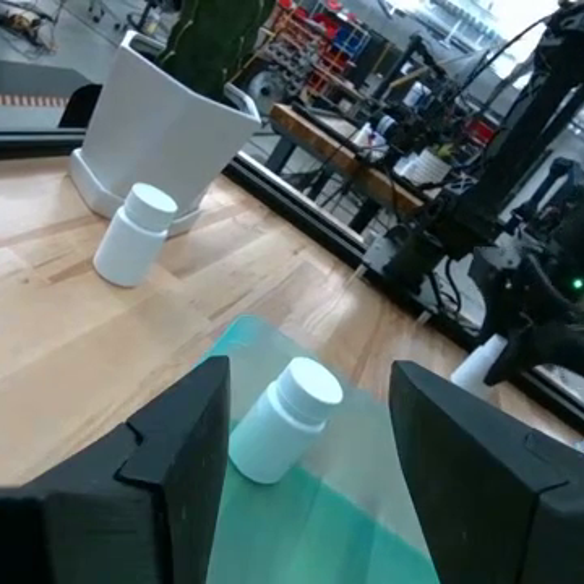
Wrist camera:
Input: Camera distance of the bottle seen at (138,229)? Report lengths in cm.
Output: 38.2
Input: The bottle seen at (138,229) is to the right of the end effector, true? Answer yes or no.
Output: no
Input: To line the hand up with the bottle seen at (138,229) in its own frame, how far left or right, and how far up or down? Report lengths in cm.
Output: left by 10.6, then down by 2.9
